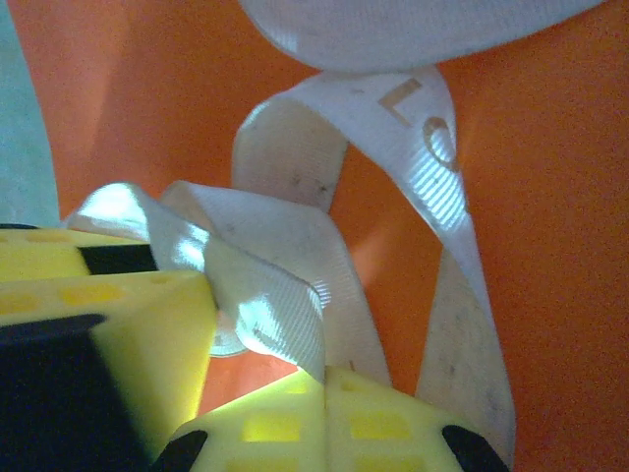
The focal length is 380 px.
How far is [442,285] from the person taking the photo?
78 millimetres

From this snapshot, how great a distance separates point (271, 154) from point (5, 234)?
2.78 inches

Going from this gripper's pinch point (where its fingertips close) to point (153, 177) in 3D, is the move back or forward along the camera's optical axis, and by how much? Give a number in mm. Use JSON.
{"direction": "forward", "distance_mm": 25}

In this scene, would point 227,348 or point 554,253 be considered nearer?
point 554,253

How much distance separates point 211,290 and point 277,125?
41 mm

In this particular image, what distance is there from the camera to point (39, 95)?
0.13 m

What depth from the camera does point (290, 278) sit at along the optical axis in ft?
0.27

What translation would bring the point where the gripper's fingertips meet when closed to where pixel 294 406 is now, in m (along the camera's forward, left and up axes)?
(-0.021, 0.006, 0.004)

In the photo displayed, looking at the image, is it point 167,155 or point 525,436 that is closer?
point 525,436

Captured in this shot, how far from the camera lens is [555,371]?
7.4 centimetres

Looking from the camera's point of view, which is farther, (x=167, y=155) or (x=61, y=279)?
(x=167, y=155)

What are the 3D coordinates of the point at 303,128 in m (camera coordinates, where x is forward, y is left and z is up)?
(0.080, 0.003, 0.023)

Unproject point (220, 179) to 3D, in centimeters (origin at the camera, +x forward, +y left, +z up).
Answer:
(10.5, 2.7, 1.6)

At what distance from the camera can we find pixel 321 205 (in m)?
0.09

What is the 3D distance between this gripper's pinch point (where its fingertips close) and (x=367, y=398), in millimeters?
21

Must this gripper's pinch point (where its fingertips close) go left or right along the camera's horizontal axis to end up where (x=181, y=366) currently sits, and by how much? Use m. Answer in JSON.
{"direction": "left", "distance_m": 0.028}

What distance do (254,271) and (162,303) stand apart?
22mm

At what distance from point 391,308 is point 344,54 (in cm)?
5.3

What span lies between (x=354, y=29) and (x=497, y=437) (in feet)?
0.27

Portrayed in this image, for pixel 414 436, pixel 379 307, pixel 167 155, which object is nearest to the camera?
pixel 414 436

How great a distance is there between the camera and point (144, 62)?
106 millimetres

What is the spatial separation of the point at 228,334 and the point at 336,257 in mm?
37

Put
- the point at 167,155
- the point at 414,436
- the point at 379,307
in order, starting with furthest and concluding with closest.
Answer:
the point at 167,155 → the point at 379,307 → the point at 414,436

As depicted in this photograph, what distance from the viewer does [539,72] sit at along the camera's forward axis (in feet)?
0.20

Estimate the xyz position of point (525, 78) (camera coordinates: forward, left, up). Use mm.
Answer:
(62, -34, 26)

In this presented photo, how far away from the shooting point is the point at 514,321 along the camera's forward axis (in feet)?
0.25

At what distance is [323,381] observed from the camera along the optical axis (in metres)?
0.08
